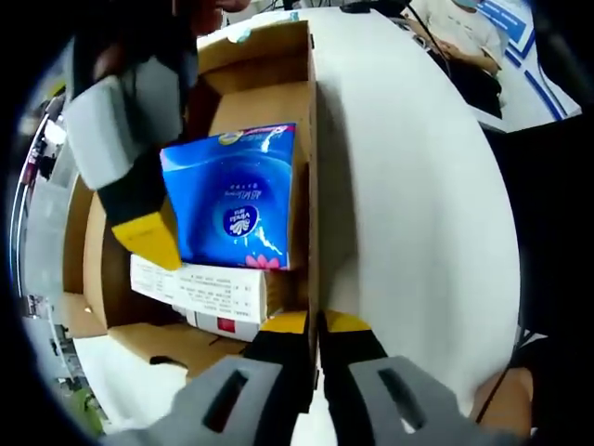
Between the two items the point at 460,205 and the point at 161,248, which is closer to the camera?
the point at 161,248

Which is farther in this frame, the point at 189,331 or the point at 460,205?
the point at 460,205

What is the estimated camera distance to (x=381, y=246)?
0.15 metres

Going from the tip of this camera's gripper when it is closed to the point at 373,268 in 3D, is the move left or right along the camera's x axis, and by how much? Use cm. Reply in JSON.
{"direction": "right", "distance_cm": 5.5}

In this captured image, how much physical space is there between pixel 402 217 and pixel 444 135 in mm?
126

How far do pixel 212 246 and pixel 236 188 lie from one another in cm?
3.7

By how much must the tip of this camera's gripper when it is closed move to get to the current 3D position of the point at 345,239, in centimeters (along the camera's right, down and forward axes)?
(3.2, -4.0, 3.2)

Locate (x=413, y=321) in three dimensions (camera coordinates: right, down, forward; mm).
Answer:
(89, 81, 135)

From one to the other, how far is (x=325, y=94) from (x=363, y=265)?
194 millimetres

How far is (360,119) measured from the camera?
182 millimetres

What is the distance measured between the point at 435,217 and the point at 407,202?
1.24 inches

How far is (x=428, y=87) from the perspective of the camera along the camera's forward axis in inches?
7.44

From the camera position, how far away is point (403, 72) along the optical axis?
7.82 inches

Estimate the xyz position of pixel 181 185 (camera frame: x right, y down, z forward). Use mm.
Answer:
(-89, -29, 115)

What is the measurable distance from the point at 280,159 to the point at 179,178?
0.253ft

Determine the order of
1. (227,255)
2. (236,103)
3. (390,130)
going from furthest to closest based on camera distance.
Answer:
1. (236,103)
2. (390,130)
3. (227,255)

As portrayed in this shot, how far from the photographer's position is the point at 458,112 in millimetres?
176

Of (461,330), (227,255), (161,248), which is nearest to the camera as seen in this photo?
(161,248)

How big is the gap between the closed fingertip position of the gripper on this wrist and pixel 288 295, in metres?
0.02

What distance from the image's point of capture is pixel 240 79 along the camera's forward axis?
186mm

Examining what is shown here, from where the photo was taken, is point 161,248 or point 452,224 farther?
point 452,224

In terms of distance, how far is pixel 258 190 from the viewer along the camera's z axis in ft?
0.35

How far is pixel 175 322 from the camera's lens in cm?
12.6

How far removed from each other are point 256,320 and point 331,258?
0.08 m

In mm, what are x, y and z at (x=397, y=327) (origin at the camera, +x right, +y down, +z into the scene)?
(74, 84, 136)

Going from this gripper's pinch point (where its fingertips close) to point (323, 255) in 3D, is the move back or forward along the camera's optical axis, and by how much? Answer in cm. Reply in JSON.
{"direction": "forward", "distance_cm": 3.1}

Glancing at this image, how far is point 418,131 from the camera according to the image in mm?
173
